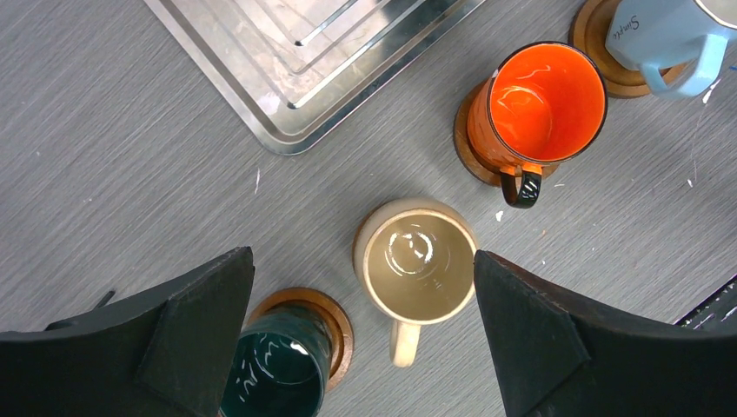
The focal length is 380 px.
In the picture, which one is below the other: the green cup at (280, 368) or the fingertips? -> In the picture, the green cup at (280, 368) is below the fingertips.
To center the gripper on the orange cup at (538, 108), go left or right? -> Right, that's it.
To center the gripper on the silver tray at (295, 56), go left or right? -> Left, that's it.
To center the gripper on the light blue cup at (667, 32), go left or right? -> Right, that's it.
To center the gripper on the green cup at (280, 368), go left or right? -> Left, that's it.
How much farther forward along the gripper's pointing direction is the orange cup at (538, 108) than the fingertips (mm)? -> 217 millimetres in the pointing direction.
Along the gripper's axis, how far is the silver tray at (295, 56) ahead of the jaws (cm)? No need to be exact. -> 27 centimetres from the fingertips.
